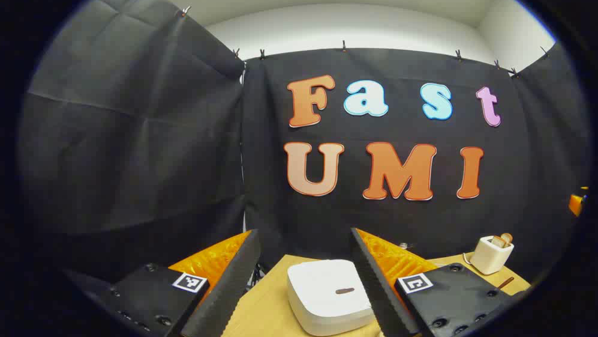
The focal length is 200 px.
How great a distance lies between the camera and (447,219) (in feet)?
2.37

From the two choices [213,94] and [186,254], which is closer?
[186,254]

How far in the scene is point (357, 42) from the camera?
952mm

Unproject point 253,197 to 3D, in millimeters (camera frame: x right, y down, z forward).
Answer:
(-270, 196, 1105)

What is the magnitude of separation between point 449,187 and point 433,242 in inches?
13.06

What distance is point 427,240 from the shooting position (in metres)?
0.75

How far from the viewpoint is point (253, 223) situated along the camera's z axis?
1110 millimetres

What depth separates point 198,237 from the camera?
772 millimetres

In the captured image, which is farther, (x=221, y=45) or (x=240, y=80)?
(x=240, y=80)

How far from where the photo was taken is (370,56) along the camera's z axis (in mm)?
889

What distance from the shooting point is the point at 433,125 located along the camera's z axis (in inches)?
30.25

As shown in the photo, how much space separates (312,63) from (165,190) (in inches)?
42.88

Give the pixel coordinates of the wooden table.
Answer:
(266, 325)

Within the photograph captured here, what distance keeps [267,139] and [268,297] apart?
2.960 feet

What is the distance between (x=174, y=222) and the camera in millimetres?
649

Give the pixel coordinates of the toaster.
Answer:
[491,255]

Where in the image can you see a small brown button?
(345, 291)

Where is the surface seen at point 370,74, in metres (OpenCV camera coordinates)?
(0.398, -0.579, 0.886)

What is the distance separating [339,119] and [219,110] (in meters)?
0.64

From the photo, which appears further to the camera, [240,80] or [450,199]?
[240,80]
